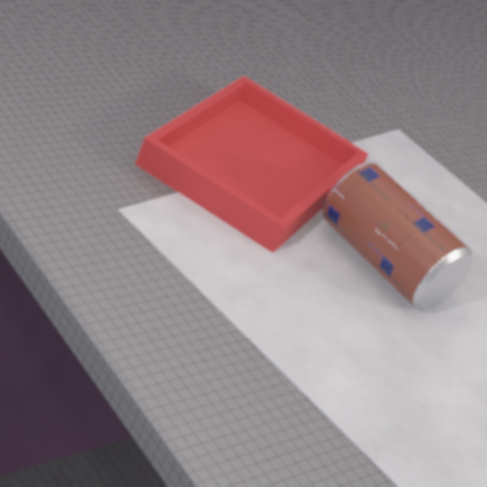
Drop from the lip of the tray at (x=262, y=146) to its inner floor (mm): 20
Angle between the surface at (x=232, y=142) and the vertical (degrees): 90
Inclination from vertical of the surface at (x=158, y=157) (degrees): 1
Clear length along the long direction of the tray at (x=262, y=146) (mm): 158
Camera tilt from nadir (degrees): 55
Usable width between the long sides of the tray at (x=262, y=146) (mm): 124
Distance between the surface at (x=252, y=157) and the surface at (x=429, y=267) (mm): 206
